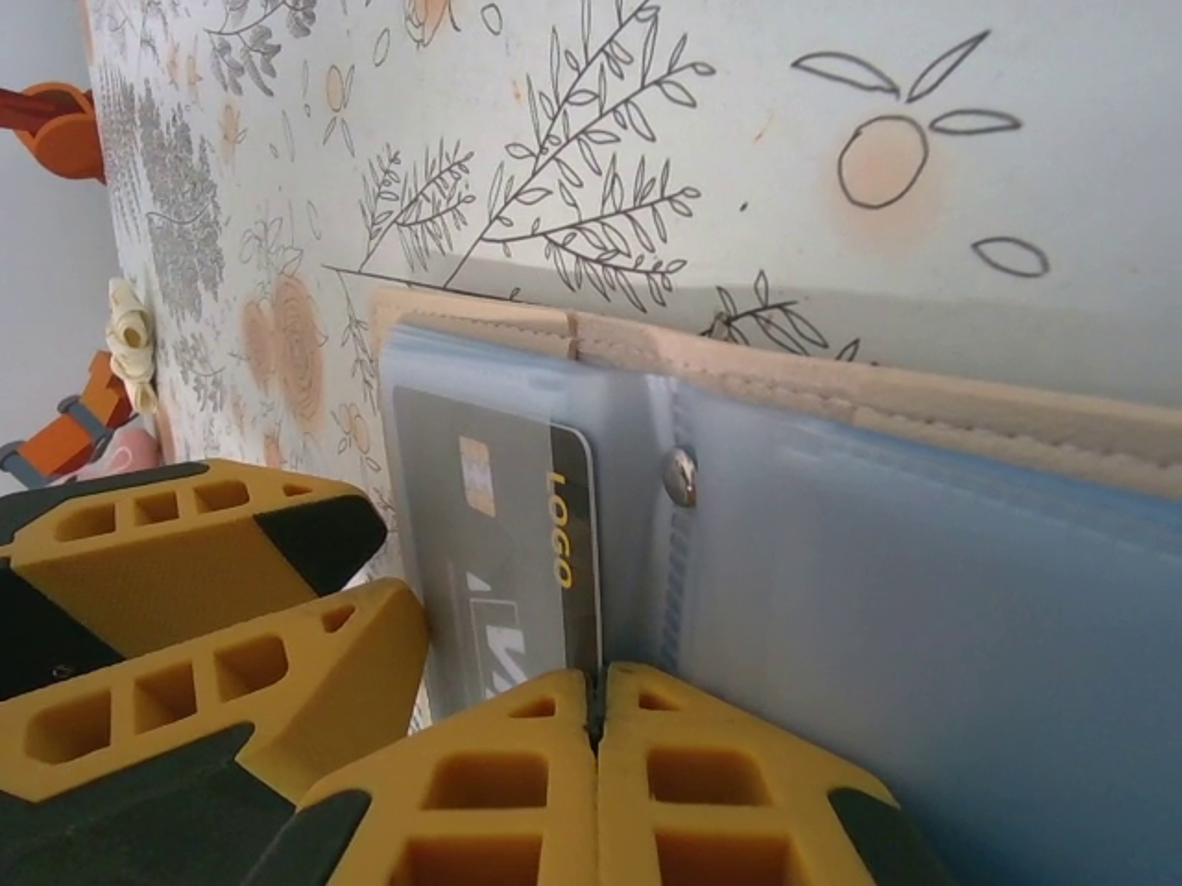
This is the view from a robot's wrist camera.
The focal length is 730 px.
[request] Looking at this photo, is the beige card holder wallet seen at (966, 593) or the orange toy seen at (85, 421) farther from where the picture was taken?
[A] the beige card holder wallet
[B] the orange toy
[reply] B
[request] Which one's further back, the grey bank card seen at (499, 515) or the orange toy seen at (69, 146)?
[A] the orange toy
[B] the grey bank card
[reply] A
